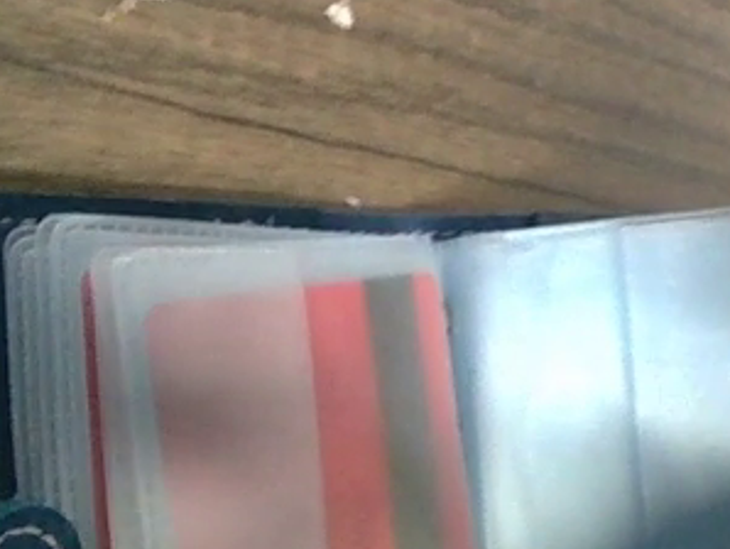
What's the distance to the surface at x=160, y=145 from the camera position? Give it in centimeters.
The camera is 13.0 cm from the surface at x=160, y=145.
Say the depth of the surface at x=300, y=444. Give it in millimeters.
The camera is 118 mm from the surface at x=300, y=444.
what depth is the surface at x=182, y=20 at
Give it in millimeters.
The depth is 136 mm.
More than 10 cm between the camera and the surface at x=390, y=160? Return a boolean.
True
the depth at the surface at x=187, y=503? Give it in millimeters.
Around 105 mm.
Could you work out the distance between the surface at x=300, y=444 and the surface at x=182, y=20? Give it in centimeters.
Estimated: 6.1 cm.
